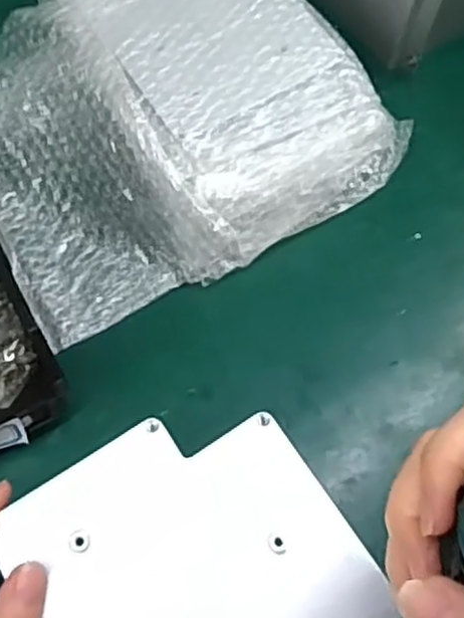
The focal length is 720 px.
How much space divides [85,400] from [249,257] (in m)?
0.136

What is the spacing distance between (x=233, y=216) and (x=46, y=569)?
0.759ft

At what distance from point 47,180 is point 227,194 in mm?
126

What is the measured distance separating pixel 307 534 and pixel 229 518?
33mm

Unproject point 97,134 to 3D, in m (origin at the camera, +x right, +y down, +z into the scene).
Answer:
(-0.085, -0.111, 0.452)

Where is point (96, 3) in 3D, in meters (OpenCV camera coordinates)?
(-0.091, -0.207, 0.474)

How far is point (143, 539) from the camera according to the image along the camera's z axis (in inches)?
12.01

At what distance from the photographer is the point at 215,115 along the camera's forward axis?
439 mm

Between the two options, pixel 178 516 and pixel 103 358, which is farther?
pixel 103 358

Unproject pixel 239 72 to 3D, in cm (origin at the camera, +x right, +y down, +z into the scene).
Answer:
(0.5, -15.0, 44.9)

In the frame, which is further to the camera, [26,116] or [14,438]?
[26,116]

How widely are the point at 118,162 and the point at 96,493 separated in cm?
22.0

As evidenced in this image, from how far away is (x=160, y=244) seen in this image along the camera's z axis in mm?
461

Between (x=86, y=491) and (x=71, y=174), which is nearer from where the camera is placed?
(x=86, y=491)

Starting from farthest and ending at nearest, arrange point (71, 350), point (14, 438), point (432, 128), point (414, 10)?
point (432, 128), point (414, 10), point (71, 350), point (14, 438)

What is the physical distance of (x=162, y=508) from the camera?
1.019 ft

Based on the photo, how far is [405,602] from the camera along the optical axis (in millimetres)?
195

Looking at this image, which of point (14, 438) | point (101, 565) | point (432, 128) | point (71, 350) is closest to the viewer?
point (101, 565)

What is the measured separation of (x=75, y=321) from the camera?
44.6cm

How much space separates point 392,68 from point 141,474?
379mm

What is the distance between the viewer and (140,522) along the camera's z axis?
308 millimetres

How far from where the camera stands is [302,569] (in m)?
0.300

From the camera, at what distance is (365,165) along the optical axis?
49.2 cm
